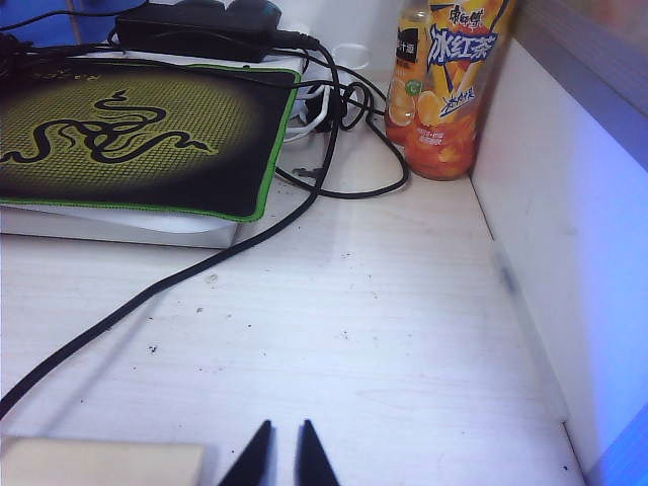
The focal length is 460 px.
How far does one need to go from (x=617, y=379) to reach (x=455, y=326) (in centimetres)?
10.2

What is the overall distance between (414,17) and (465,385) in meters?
0.33

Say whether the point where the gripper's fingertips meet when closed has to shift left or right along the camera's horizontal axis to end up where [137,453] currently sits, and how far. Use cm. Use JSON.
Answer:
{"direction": "left", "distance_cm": 8.3}

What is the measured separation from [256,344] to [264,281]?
2.13 inches

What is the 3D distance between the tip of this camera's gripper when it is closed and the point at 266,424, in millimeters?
150

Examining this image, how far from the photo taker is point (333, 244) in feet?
1.17

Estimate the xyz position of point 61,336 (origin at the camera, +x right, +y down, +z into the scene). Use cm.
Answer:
(-15.9, 5.6, 27.4)

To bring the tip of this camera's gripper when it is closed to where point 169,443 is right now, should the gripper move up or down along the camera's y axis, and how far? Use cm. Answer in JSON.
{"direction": "down", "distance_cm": 6.3}

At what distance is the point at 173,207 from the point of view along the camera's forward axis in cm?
27.5

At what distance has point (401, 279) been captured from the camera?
332mm

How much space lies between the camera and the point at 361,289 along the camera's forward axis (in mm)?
322

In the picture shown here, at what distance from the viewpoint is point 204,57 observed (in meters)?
0.49

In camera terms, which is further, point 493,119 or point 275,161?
point 493,119

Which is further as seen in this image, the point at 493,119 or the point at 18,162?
the point at 493,119

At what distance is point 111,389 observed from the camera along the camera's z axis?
25.0 cm

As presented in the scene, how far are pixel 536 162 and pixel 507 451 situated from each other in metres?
0.18

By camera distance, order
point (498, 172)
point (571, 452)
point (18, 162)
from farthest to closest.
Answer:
1. point (498, 172)
2. point (18, 162)
3. point (571, 452)

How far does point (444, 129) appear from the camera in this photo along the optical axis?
41.3 centimetres

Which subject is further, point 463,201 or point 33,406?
point 463,201

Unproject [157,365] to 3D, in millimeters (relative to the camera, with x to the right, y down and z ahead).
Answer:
(-98, 70, 264)

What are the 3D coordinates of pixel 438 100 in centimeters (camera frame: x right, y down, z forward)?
(9.5, -12.3, 40.2)

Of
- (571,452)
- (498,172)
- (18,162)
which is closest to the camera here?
(571,452)

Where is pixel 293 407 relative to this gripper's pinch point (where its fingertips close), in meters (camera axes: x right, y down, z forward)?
(-0.011, 0.052, 0.152)

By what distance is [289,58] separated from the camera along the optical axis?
0.50 meters

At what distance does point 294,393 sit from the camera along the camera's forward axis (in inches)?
10.02

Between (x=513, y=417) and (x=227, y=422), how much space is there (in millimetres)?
154

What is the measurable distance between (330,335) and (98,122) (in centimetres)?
24.1
